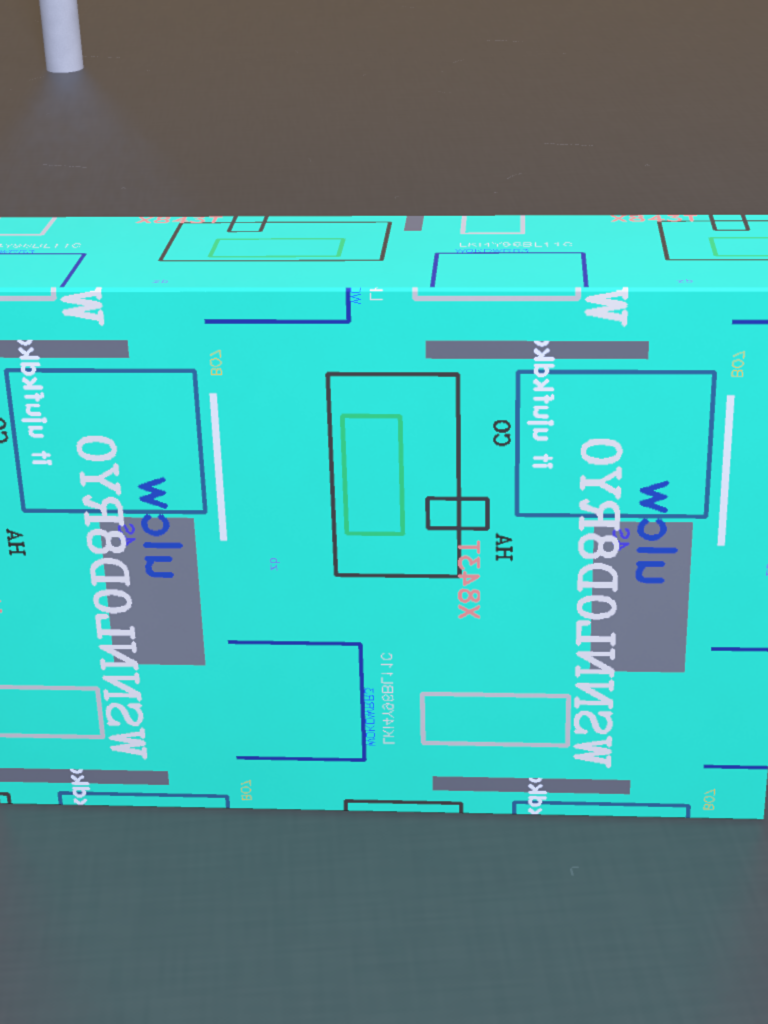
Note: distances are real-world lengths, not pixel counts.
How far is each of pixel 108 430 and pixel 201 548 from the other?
40 mm

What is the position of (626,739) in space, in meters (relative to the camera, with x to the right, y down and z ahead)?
(0.066, 0.062, 0.496)

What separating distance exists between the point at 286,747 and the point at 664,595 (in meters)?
0.114

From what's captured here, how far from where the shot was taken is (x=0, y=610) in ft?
1.614

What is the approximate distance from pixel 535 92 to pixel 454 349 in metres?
0.874

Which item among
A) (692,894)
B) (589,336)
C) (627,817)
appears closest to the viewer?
(589,336)

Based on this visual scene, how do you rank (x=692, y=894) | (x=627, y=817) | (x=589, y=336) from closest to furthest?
(x=589, y=336) < (x=692, y=894) < (x=627, y=817)

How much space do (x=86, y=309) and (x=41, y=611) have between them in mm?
89

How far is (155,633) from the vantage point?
19.35 inches

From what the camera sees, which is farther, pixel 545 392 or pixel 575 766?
pixel 575 766

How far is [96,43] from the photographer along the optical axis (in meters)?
1.468

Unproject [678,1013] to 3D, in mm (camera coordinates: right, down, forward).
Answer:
(71, 121, 437)

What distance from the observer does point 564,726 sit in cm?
49.6

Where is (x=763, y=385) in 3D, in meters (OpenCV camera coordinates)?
(0.094, -0.031, 0.448)

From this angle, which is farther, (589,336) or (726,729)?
(726,729)

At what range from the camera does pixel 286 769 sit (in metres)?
0.508

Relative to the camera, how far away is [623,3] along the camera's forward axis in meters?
1.563

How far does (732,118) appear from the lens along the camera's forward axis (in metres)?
1.201

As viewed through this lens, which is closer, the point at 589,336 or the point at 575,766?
the point at 589,336

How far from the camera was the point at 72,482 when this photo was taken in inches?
18.62

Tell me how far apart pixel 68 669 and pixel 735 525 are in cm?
18.5

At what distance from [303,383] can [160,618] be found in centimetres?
8.0

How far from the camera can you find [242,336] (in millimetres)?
451
